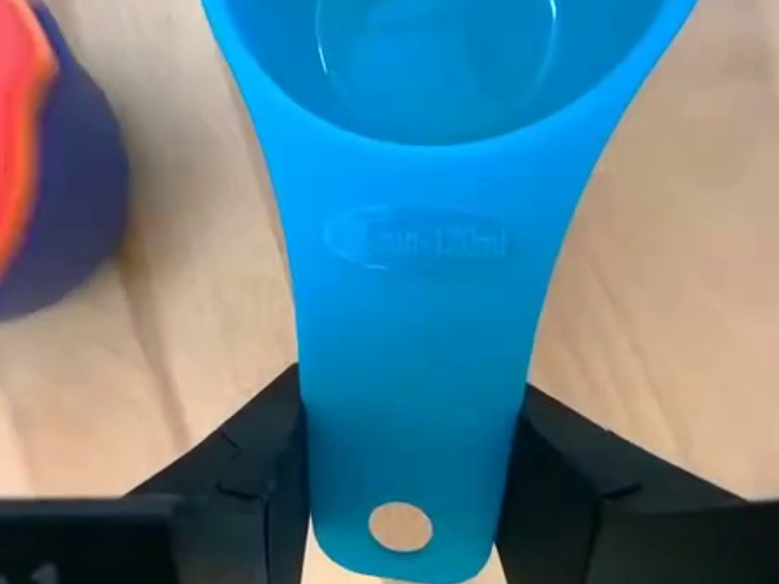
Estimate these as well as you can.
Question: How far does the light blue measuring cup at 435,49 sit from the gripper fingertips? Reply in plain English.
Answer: 62 mm from the fingertips.

